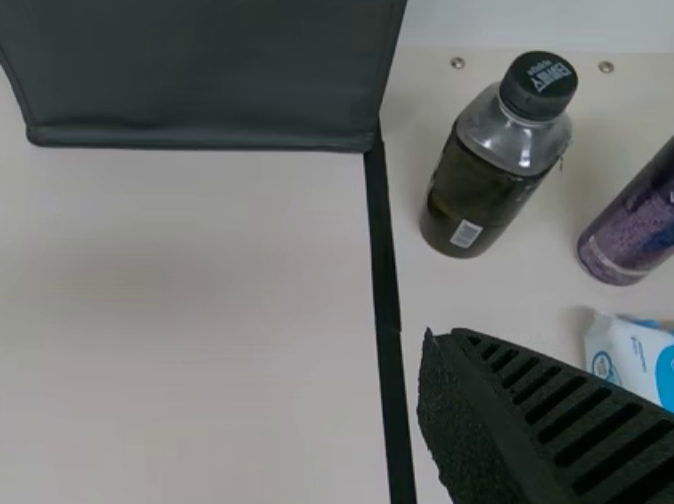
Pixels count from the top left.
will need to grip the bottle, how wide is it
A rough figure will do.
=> about 0.07 m
